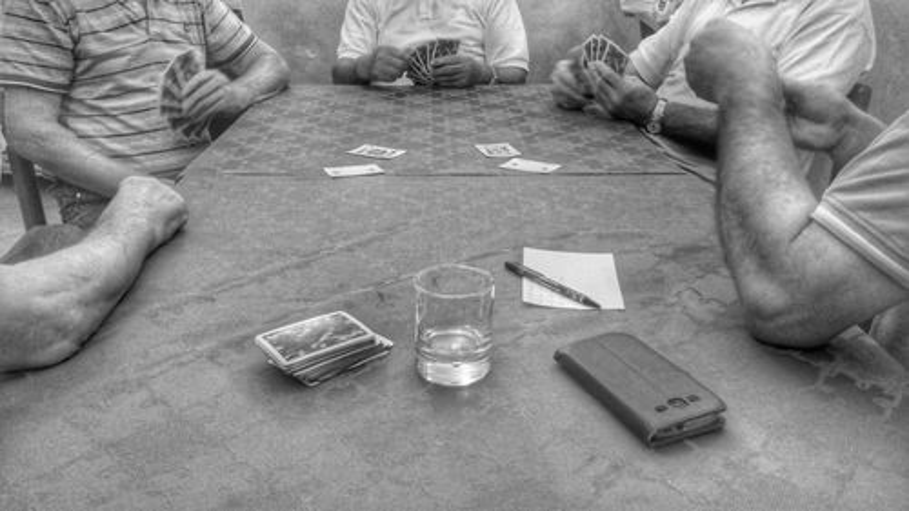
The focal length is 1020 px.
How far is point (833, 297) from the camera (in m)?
0.838
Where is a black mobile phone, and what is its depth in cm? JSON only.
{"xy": [642, 388], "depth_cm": 77.6}
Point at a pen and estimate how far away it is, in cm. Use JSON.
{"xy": [551, 284], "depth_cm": 95.2}
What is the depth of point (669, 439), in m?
0.742
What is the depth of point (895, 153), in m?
0.836
